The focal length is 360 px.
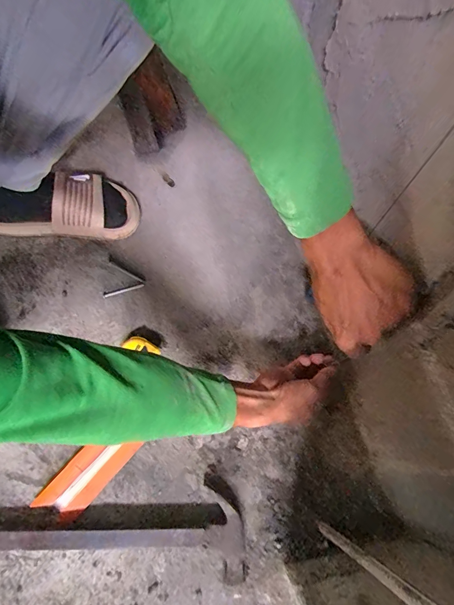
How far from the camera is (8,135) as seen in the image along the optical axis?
1.367ft

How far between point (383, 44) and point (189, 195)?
1.413ft

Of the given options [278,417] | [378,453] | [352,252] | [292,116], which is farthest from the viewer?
[378,453]

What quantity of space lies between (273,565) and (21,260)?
61.2cm

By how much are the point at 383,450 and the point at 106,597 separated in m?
0.416

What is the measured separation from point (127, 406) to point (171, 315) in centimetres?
28.0

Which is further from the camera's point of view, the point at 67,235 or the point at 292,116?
the point at 67,235

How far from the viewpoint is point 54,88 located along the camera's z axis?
394 mm

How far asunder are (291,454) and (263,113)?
0.452 m

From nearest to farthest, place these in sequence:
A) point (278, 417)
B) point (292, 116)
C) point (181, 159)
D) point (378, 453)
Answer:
point (292, 116) < point (278, 417) < point (378, 453) < point (181, 159)

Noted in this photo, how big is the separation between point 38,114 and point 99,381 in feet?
1.043

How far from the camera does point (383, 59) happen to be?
31.7cm

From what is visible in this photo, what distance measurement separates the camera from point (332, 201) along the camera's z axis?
281mm

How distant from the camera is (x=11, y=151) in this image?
0.442m

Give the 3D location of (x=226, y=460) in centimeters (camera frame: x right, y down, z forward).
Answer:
(-0.1, 23.2, 52.7)

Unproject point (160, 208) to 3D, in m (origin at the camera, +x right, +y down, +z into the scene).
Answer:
(-0.125, -0.177, 0.677)

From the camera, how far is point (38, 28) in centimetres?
34.2

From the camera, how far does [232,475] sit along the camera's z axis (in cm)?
51.9

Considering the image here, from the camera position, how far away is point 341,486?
1.641ft

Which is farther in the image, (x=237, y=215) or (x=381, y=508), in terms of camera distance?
(x=237, y=215)

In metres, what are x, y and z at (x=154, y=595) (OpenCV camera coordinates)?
(-0.095, 0.382, 0.468)

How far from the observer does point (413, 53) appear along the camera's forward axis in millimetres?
281

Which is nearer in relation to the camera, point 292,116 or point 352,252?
point 292,116
